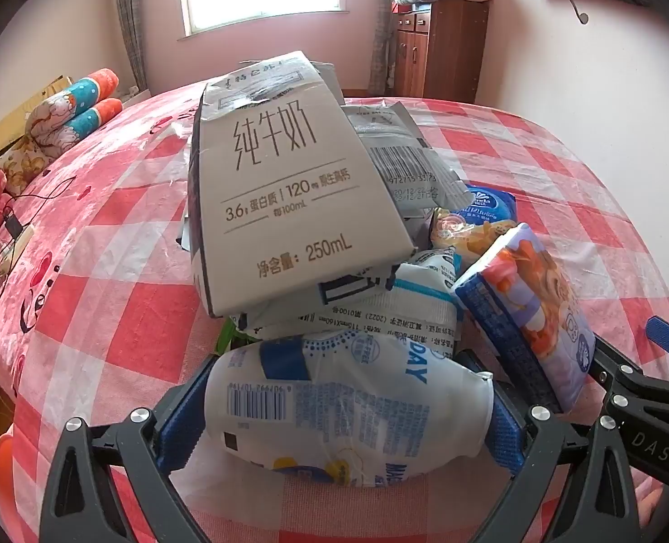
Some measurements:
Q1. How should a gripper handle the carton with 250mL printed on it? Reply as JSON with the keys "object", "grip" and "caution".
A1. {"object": "250mL carton", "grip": "hold it by two opposite flat sides with light, even pressure", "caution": "do not squeeze hard, as the carton could crush or leak, and lift it slowly because it rests on other packages"}

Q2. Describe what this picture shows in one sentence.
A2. A black gripper with blue pads is positioned around a pile of food packages and a milk carton on a red and white checked cloth, in a room with pink walls and a window.

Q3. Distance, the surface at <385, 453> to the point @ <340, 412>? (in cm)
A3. 1.8

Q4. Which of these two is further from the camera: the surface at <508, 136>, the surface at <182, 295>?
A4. surface at <508, 136>

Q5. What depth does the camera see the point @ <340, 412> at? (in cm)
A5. 6.8

